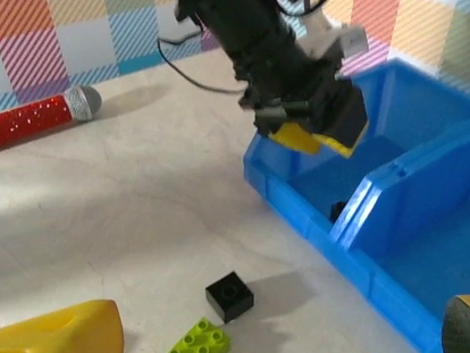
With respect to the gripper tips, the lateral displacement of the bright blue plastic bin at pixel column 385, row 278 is nine centimetres right.
